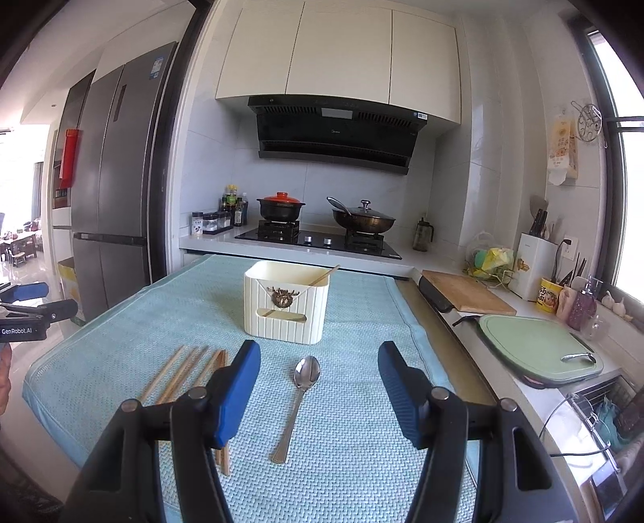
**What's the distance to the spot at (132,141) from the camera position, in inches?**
31.5

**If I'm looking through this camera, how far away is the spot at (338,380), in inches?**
15.2

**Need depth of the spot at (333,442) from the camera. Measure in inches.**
10.4

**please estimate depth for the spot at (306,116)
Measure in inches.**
43.4

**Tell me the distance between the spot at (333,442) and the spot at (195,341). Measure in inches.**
12.4

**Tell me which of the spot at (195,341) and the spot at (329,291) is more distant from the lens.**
spot at (329,291)

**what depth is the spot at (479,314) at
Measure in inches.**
20.9

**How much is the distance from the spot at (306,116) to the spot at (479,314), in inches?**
47.3

